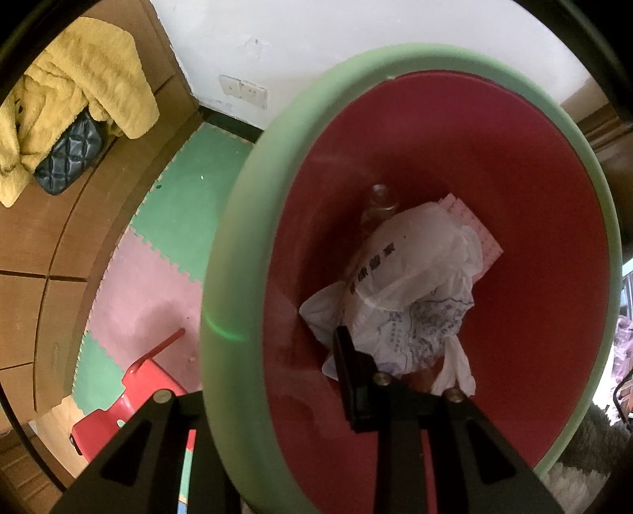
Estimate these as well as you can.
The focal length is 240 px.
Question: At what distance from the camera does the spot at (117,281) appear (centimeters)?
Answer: Around 78.3 cm.

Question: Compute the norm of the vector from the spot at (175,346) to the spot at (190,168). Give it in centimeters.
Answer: 71.0 cm or so.

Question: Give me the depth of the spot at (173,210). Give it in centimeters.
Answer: Close to 81.8 cm.

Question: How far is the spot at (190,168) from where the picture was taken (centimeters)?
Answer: The spot at (190,168) sits about 83.0 cm away.

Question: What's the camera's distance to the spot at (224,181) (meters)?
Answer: 0.840 m or so.

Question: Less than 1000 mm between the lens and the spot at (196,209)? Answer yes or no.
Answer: Yes.

